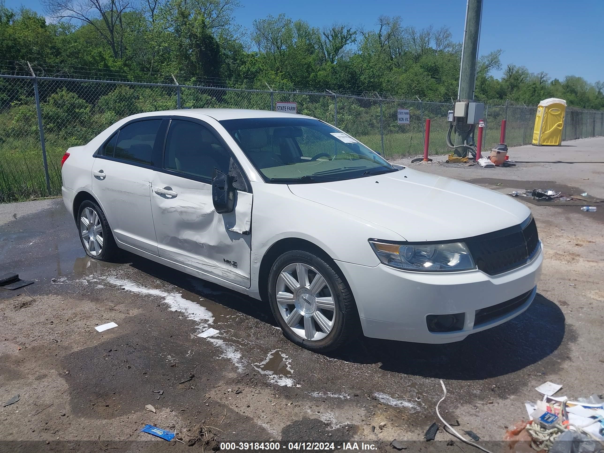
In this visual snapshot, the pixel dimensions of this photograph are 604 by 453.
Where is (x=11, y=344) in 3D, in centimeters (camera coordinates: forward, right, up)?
(373, -216, -88)

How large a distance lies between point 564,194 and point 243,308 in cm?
789

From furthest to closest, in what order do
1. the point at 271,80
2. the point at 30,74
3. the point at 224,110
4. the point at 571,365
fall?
the point at 271,80 → the point at 30,74 → the point at 224,110 → the point at 571,365

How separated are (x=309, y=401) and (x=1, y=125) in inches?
561

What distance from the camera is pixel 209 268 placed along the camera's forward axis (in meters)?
4.16

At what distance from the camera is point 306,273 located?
11.3 ft

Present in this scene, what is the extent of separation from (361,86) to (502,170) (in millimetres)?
25133

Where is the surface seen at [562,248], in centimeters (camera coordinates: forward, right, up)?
(616, 321, -27)

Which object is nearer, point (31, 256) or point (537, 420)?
point (537, 420)

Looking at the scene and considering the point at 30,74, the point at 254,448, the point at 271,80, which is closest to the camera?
the point at 254,448

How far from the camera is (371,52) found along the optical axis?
54094 mm

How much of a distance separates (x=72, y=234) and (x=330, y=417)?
5.34 m

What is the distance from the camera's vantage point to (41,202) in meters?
8.94

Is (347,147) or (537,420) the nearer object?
(537,420)

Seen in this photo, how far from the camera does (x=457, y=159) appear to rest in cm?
1520

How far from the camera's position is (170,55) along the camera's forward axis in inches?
1308

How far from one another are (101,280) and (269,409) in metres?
2.93

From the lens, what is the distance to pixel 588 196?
9.40m

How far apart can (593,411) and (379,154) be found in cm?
324

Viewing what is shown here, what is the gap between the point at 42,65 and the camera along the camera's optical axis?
25.8 m

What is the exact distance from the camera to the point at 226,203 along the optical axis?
3844 mm

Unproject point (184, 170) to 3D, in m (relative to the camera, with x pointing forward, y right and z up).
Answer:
(4.37, -1.03, 0.49)

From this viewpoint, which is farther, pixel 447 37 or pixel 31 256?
pixel 447 37
